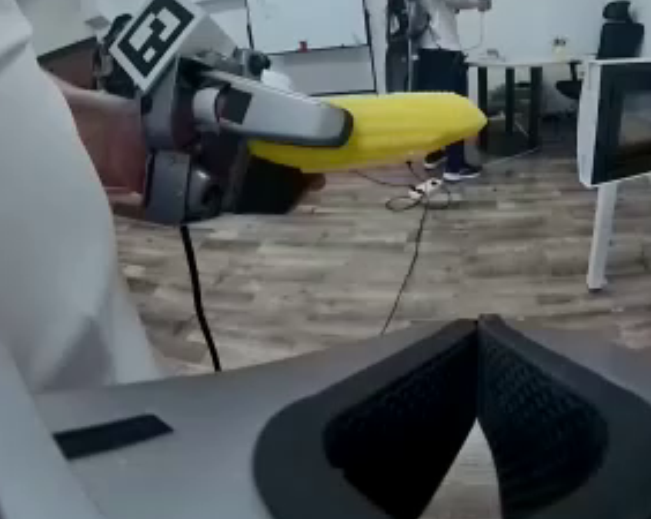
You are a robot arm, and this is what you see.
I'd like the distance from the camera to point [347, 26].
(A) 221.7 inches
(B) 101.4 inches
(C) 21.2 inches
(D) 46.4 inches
B
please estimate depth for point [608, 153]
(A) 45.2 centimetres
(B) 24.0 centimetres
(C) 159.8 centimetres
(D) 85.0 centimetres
A
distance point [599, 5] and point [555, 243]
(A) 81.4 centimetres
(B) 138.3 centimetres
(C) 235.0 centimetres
C
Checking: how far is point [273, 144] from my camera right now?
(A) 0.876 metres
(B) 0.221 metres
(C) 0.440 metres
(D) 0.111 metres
B
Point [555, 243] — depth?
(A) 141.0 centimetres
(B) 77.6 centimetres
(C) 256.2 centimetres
A
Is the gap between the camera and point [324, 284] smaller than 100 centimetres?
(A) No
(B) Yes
A
